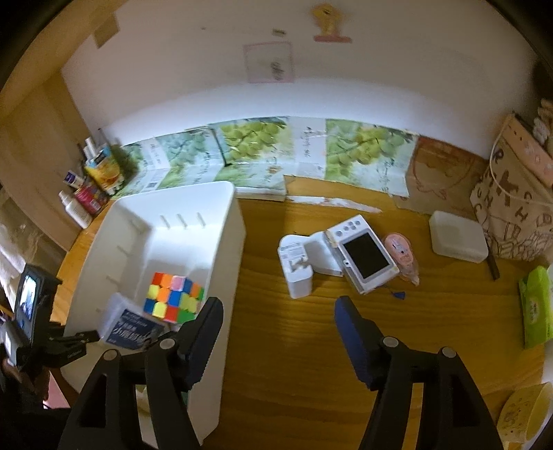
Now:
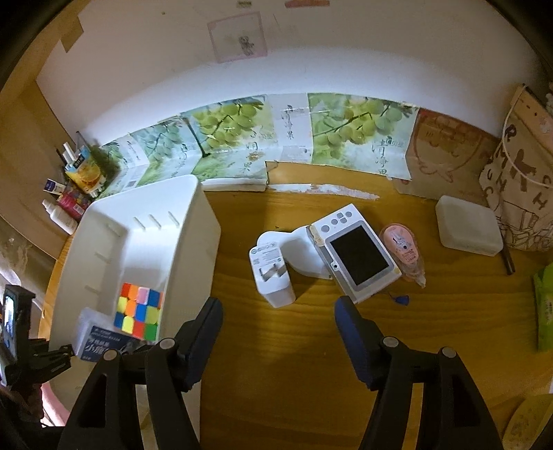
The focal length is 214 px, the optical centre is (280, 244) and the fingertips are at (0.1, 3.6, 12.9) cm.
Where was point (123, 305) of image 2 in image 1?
[154, 292]
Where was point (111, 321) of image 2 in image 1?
[140, 307]
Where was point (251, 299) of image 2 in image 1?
[272, 291]
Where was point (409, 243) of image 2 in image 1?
[406, 249]
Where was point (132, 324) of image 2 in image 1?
[165, 309]
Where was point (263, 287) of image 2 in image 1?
[291, 277]
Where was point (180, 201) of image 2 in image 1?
[213, 203]
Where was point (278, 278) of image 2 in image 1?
[303, 270]
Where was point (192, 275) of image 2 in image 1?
[225, 268]
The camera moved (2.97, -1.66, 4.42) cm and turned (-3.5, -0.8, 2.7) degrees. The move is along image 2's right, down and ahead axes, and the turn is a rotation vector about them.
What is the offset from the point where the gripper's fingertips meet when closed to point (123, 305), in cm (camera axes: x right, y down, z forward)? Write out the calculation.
In image 1: (154, 292)
Lens distortion: too large to triangulate
Depth by eye ≈ 18.9 cm
Right of the camera ≈ -18.0 cm
Down from the camera ≈ 6.9 cm
Offset = (right, down, depth) − fingertips = (-18.0, 6.9, 18.9) − (0.1, 3.6, 12.9) = (-18.1, 3.3, 6.0) cm
Is that point where the fingertips would close? no
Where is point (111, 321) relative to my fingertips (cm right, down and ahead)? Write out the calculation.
In image 1: (140, 307)
Lens distortion: too large to triangulate
Depth by eye ≈ 18.5 cm
Right of the camera ≈ -20.3 cm
Down from the camera ≈ 9.2 cm
Offset = (right, down, depth) − fingertips = (-20.3, 9.2, 18.5) − (0.1, 3.6, 12.9) = (-20.4, 5.6, 5.6) cm
Is that point where the fingertips would close? no
